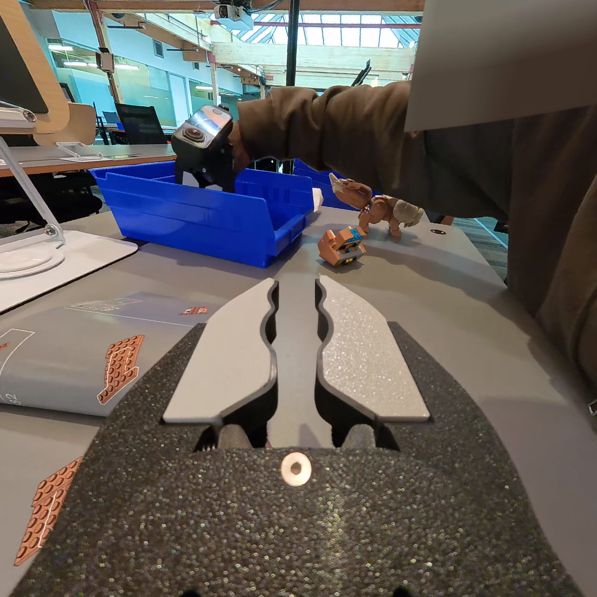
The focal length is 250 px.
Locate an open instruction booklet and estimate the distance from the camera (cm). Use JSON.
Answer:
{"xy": [80, 349], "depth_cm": 16.0}

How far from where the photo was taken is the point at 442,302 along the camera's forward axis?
0.334m

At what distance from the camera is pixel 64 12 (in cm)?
499.2

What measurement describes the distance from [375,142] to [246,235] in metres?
0.238

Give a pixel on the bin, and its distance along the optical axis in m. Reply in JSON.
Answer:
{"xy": [193, 213], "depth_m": 0.349}

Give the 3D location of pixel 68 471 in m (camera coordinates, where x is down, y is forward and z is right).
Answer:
(0.093, 0.135, -0.124)

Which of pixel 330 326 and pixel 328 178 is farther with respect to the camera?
pixel 328 178

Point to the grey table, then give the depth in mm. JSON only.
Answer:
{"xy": [420, 307], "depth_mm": 319}

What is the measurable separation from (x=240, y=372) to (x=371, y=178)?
1.405ft

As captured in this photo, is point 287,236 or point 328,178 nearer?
point 287,236

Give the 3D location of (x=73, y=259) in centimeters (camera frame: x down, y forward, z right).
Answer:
(-5.3, 33.9, -30.5)

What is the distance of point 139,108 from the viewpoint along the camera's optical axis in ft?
8.566

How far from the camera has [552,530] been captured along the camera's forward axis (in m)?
0.140

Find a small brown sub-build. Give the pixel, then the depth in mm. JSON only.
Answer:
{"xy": [342, 245], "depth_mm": 372}

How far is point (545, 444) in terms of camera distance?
182 millimetres

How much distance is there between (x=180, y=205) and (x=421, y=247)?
0.437 metres

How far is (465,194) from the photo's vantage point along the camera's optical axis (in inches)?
14.73

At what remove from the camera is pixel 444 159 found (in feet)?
1.159

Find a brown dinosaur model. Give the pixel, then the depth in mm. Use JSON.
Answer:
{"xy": [384, 206], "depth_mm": 513}

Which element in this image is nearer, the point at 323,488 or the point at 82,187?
the point at 323,488

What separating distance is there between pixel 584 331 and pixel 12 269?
606 millimetres

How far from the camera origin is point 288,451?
0.053m
